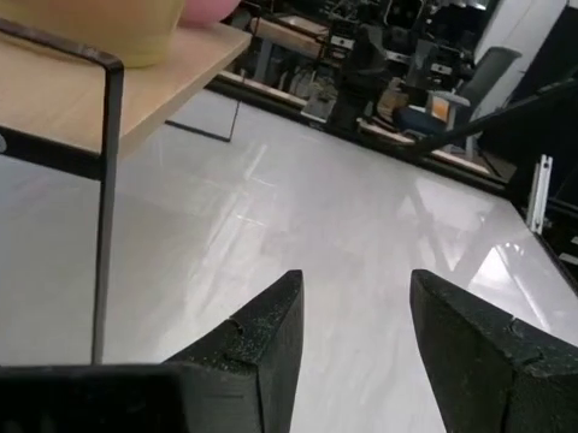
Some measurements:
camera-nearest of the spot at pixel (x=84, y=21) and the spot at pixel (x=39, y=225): the spot at pixel (x=84, y=21)
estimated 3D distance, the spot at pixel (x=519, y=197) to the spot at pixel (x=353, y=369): 587 millimeters
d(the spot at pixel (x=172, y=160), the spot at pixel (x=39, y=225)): 177 millimeters
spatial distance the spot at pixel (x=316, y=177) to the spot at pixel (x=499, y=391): 497 millimeters
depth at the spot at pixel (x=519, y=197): 699 millimeters
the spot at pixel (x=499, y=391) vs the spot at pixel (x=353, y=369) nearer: the spot at pixel (x=499, y=391)
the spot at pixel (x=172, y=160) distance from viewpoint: 467 millimeters
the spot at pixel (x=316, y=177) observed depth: 549 millimeters
